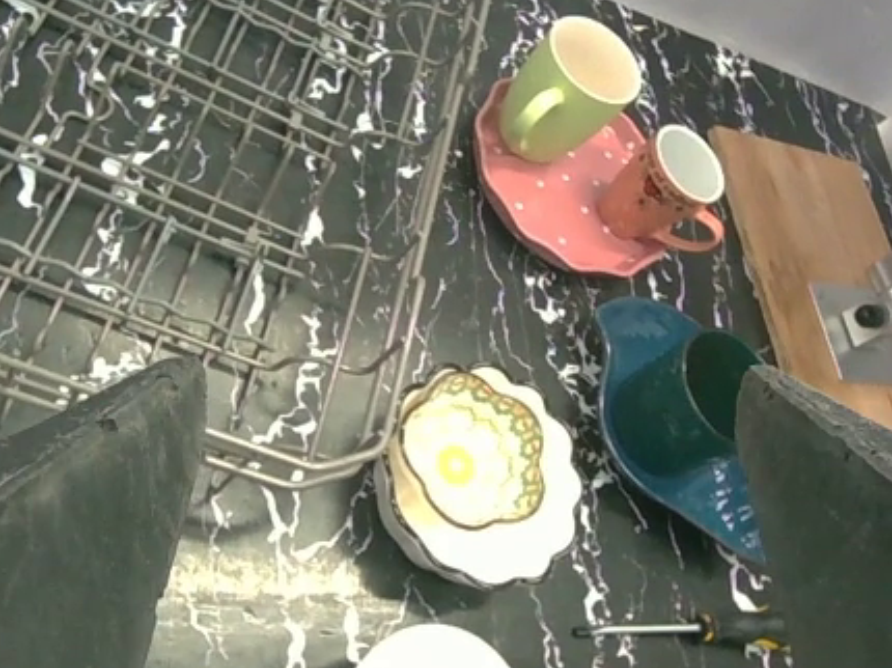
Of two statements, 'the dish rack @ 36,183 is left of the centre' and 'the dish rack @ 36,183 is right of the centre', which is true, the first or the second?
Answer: the first
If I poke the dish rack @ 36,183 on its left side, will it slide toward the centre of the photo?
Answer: yes
